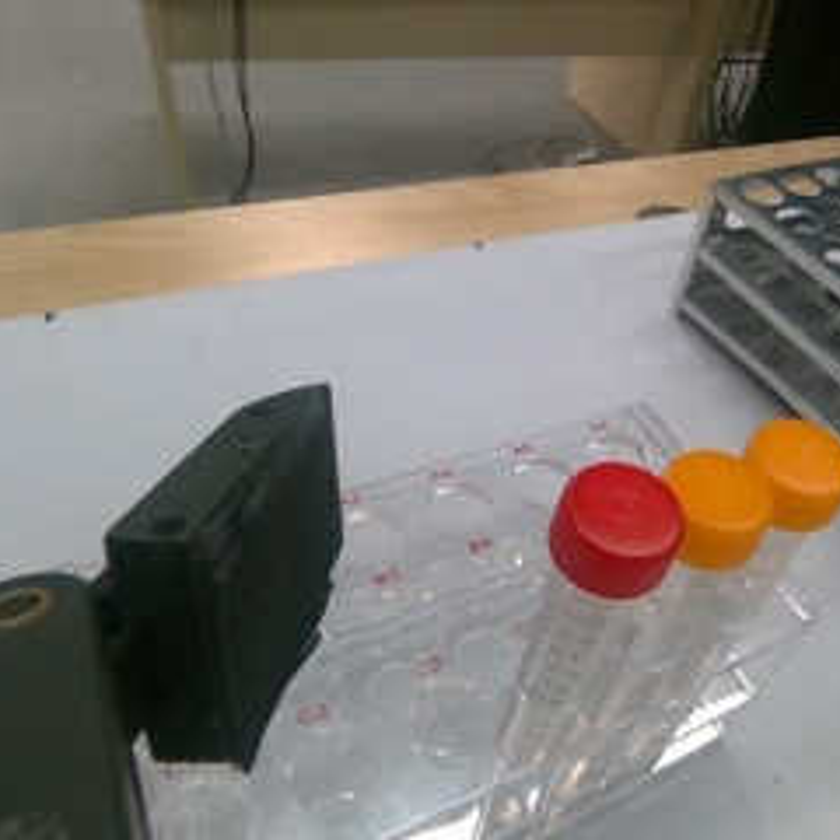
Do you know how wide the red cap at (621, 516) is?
0.8 inches.
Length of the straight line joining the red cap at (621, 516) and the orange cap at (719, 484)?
1.0 inches.
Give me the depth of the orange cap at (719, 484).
5.4 inches.
